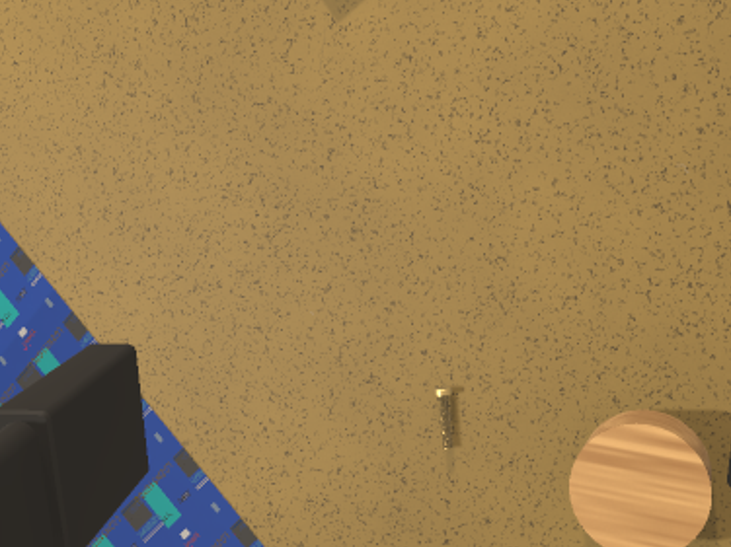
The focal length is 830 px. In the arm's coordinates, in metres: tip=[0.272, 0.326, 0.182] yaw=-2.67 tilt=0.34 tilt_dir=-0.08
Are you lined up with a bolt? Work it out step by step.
Bolt: at (445, 419)
Where the gripper would land: (551, 345)
Offset right in the picture ≈ -0.033 m
Offset up in the picture ≈ -0.025 m
Picture right, in the arm's axes = (cos(yaw), sin(yaw)) = (cos(-2.67), sin(-2.67)) = (-0.891, -0.454)
Picture up, in the arm's axes = (-sin(yaw), cos(yaw)) = (0.454, -0.891)
Move = offset right × picture right + offset up × picture up = -0.033 × (-0.891, -0.454) + (-0.025) × (0.454, -0.891) = (0.018, 0.037) m
Target = tip + move = (0.272, 0.326) + (0.018, 0.037) = (0.290, 0.363) m
Length of the move = √(0.018² + 0.037²) = 0.041 m
Lined up (within 0.02 m)? 0.041 ≥ 0.02, so no
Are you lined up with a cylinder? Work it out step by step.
Cylinder: at (642, 485)
Where the gripper would land: (551, 345)
Offset right in the picture ≈ 0.030 m
Offset up in the picture ≈ -0.036 m
Picture right, in the arm's axes = (cos(yaw), sin(yaw)) = (cos(-2.67), sin(-2.67)) = (-0.891, -0.454)
Picture up, in the arm's axes = (-sin(yaw), cos(yaw)) = (0.454, -0.891)
Move = offset right × picture right + offset up × picture up = 0.030 × (-0.891, -0.454) + (-0.036) × (0.454, -0.891) = (-0.043, 0.018) m
Target = tip + move = (0.272, 0.326) + (-0.043, 0.018) = (0.229, 0.344) m
Length of the move = √((-0.043)² + 0.018²) = 0.047 m
Lined up (within 0.02 m)? 0.047 ≥ 0.02, so no
